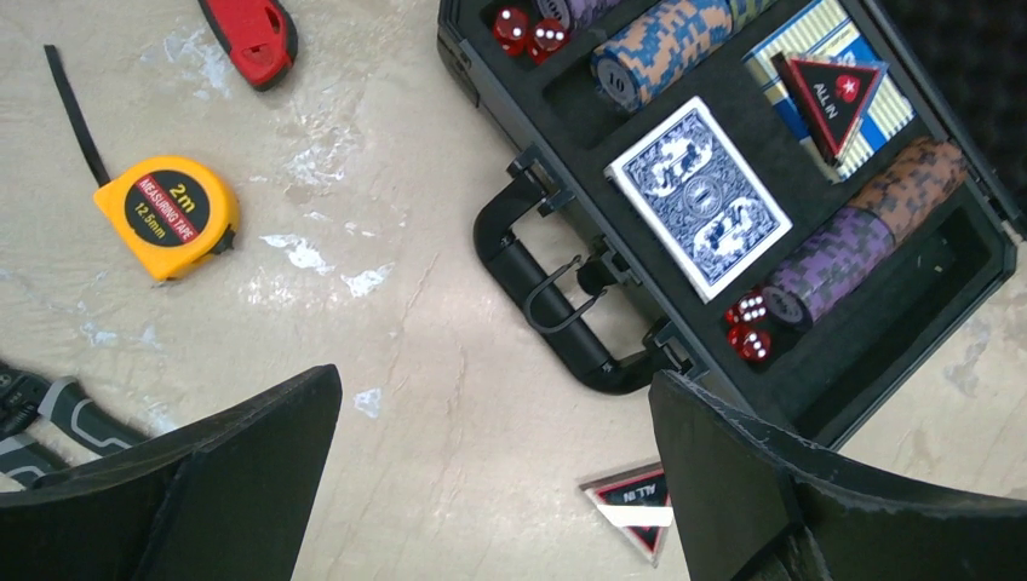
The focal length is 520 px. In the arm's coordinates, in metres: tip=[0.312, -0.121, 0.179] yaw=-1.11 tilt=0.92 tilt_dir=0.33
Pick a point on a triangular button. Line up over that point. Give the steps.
Triangular button: pixel (832, 85)
Spot straight below the gripper: (458, 351)
Error right in the image ~ 0.197 m
Error up in the image ~ 0.148 m
Image right, in the arm's axes = (cos(yaw), sin(yaw)) = (cos(-1.11), sin(-1.11)) = (0.445, -0.896)
Image up, in the arm's axes = (-sin(yaw), cos(yaw)) = (0.896, 0.445)
Move = error right * image right + error up * image up = 0.197 * (0.445, -0.896) + 0.148 * (0.896, 0.445) = (0.220, -0.111) m
Goal = tip + move = (0.312, -0.121) + (0.220, -0.111) = (0.532, -0.232) m
Length of the move = sqrt(0.220**2 + (-0.111)**2) = 0.246 m
Lined up before moving (within 0.02 m)? 0.246 >= 0.02, so no
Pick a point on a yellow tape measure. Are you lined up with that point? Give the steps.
Yellow tape measure: pixel (168, 206)
Spot straight below the gripper: (458, 351)
Error right in the image ~ -0.152 m
Error up in the image ~ 0.076 m
Image right, in the arm's axes = (cos(yaw), sin(yaw)) = (cos(-1.11), sin(-1.11)) = (0.445, -0.896)
Image up, in the arm's axes = (-sin(yaw), cos(yaw)) = (0.896, 0.445)
Move = error right * image right + error up * image up = -0.152 * (0.445, -0.896) + 0.076 * (0.896, 0.445) = (0.000, 0.170) m
Goal = tip + move = (0.312, -0.121) + (0.000, 0.170) = (0.312, 0.049) m
Length of the move = sqrt(0.000**2 + 0.170**2) = 0.170 m
Lined up (within 0.02 m)? 0.170 >= 0.02, so no
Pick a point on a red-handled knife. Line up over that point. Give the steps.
Red-handled knife: pixel (244, 36)
Spot straight below the gripper: (458, 351)
Error right in the image ~ -0.118 m
Error up in the image ~ 0.168 m
Image right, in the arm's axes = (cos(yaw), sin(yaw)) = (cos(-1.11), sin(-1.11)) = (0.445, -0.896)
Image up, in the arm's axes = (-sin(yaw), cos(yaw)) = (0.896, 0.445)
Move = error right * image right + error up * image up = -0.118 * (0.445, -0.896) + 0.168 * (0.896, 0.445) = (0.098, 0.180) m
Goal = tip + move = (0.312, -0.121) + (0.098, 0.180) = (0.410, 0.059) m
Length of the move = sqrt(0.098**2 + 0.180**2) = 0.205 m
Lined up before moving (within 0.02 m)? 0.205 >= 0.02, so no
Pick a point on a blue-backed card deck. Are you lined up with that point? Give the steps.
Blue-backed card deck: pixel (682, 174)
Spot straight below the gripper: (458, 351)
Error right in the image ~ 0.114 m
Error up in the image ~ 0.096 m
Image right, in the arm's axes = (cos(yaw), sin(yaw)) = (cos(-1.11), sin(-1.11)) = (0.445, -0.896)
Image up, in the arm's axes = (-sin(yaw), cos(yaw)) = (0.896, 0.445)
Move = error right * image right + error up * image up = 0.114 * (0.445, -0.896) + 0.096 * (0.896, 0.445) = (0.137, -0.059) m
Goal = tip + move = (0.312, -0.121) + (0.137, -0.059) = (0.449, -0.180) m
Length of the move = sqrt(0.137**2 + (-0.059)**2) = 0.149 m
Lined up (within 0.02 m)? 0.149 >= 0.02, so no
